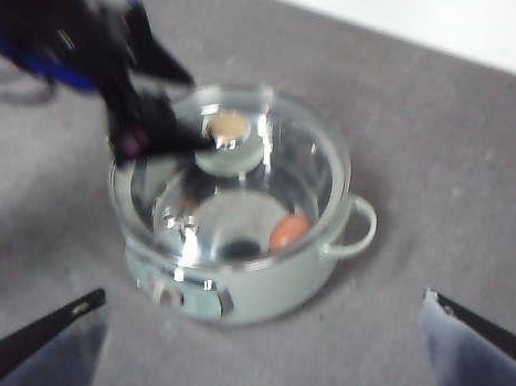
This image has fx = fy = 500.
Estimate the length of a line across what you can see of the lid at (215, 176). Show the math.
Real size ~ 24.0 cm
Opposite edges: (112, 176), (348, 176)
Size in the image = 348 - 112 = 236 px
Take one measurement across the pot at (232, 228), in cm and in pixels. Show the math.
Real size ~ 25.8 cm
Opposite edges: (141, 289), (328, 123)
Size in the image = sqrt((328 - 141)**2 + (289 - 123)**2) = 250 px
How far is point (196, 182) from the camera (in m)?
0.602
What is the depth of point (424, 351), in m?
0.525
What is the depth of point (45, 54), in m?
0.351
